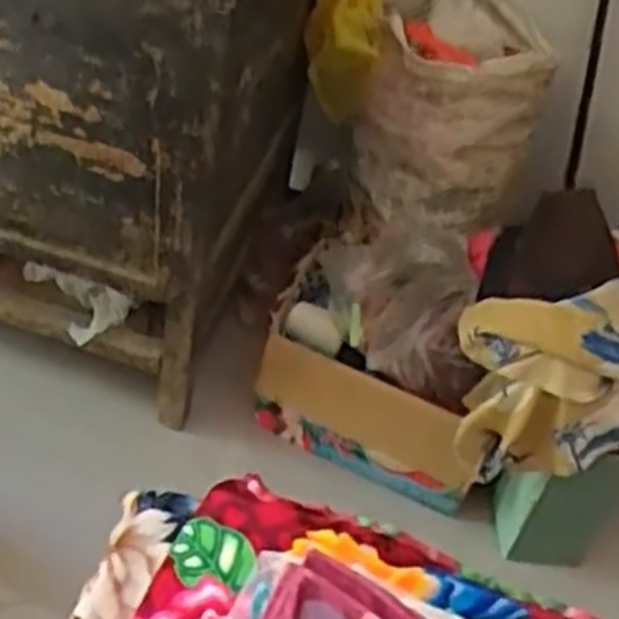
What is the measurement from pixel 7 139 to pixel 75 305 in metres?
0.387

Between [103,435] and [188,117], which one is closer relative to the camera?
[188,117]

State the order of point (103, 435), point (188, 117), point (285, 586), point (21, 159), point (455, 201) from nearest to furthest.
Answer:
1. point (285, 586)
2. point (188, 117)
3. point (21, 159)
4. point (455, 201)
5. point (103, 435)

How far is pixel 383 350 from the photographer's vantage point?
1577mm

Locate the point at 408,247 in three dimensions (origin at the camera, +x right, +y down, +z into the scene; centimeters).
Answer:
(16.2, -10.4, 164.5)

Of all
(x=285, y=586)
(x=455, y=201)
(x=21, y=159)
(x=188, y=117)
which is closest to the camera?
(x=285, y=586)

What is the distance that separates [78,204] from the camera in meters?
1.381

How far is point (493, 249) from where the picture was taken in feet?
4.654

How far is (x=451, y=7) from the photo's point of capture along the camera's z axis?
1649 millimetres

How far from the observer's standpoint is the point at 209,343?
5.831 ft

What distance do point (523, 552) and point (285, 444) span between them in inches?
17.42

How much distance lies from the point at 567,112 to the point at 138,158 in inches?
30.44

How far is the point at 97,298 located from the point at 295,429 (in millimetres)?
426

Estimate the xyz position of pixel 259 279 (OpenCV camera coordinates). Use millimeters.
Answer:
(-91, -55, 1733)

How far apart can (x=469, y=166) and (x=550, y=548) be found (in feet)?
2.137

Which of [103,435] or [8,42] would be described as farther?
[103,435]

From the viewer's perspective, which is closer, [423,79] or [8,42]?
[8,42]

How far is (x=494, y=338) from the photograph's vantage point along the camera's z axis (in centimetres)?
138.6

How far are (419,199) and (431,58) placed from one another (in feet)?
0.838

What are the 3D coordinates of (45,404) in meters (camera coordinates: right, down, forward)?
(-0.529, 0.190, 1.883)

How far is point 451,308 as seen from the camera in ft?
4.906

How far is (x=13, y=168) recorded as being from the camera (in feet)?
4.799

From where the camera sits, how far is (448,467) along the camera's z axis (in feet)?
5.188
